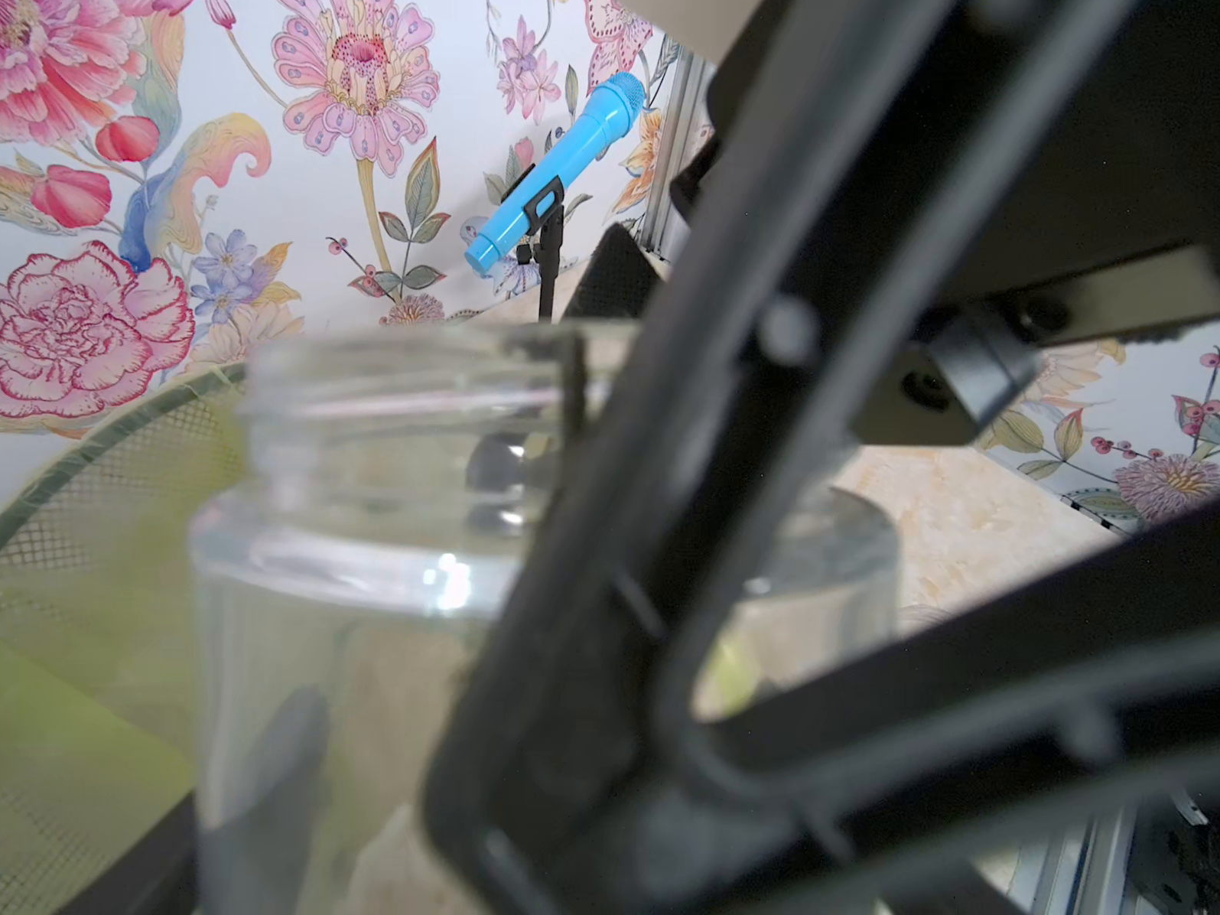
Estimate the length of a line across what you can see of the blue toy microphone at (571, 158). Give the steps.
Real span ≈ 23.6 cm
Endpoints: (478, 272), (636, 79)
Span in pixels = √((636 − 478)² + (272 − 79)²) = 249 px
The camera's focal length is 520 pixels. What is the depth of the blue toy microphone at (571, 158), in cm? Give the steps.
Depth = focal length × real span ÷ span in pixels = 520 × 23.6 ÷ 249 = 49.3 cm
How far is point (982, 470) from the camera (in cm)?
59.2
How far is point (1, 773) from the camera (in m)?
0.160
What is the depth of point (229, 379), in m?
0.226
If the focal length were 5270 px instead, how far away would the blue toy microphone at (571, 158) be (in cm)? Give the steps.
Depth = focal length × real span ÷ span in pixels = 5270 × 23.6 ÷ 249 = 499.5 cm
